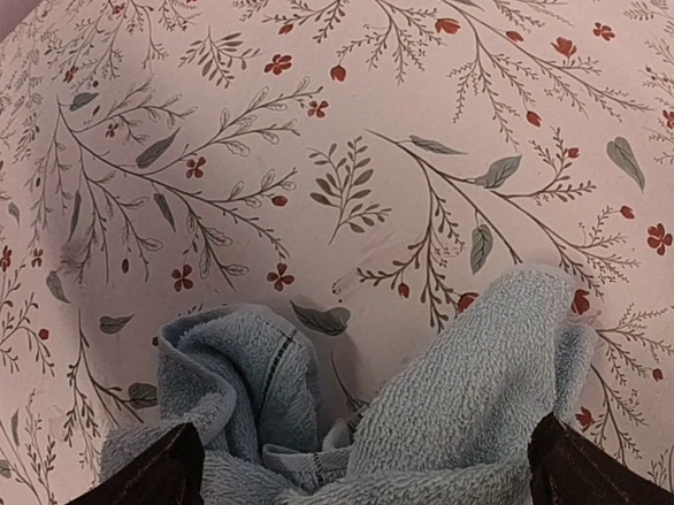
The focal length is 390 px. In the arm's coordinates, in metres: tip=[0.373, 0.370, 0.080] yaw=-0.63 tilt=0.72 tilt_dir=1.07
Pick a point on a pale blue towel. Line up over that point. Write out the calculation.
Pale blue towel: at (435, 457)
Spot straight below the gripper: (370, 441)
Offset right in the image ≈ 0.018 m
Offset up in the image ≈ -0.006 m
Image right, in the arm's axes = (cos(yaw), sin(yaw)) = (cos(-0.63), sin(-0.63)) = (0.808, -0.589)
Image up, in the arm's axes = (-sin(yaw), cos(yaw)) = (0.589, 0.808)
Move = offset right × image right + offset up × image up = 0.018 × (0.808, -0.589) + (-0.006) × (0.589, 0.808) = (0.011, -0.015) m
Target = tip + move = (0.373, 0.370) + (0.011, -0.015) = (0.384, 0.355) m
Distance to move = √(0.011² + (-0.015)²) = 0.019 m
Lined up before moving (within 0.02 m)? 0.019 < 0.02, so yes
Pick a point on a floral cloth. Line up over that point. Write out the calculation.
Floral cloth: at (332, 148)
Spot straight below the gripper: (370, 441)
Offset right in the image ≈ -0.022 m
Offset up in the image ≈ 0.127 m
Image right, in the arm's axes = (cos(yaw), sin(yaw)) = (cos(-0.63), sin(-0.63)) = (0.808, -0.589)
Image up, in the arm's axes = (-sin(yaw), cos(yaw)) = (0.589, 0.808)
Move = offset right × image right + offset up × image up = -0.022 × (0.808, -0.589) + 0.127 × (0.589, 0.808) = (0.057, 0.116) m
Target = tip + move = (0.373, 0.370) + (0.057, 0.116) = (0.430, 0.486) m
Distance to move = √(0.057² + 0.116²) = 0.129 m
Lined up before moving (within 0.02 m)? 0.129 ≥ 0.02, so no
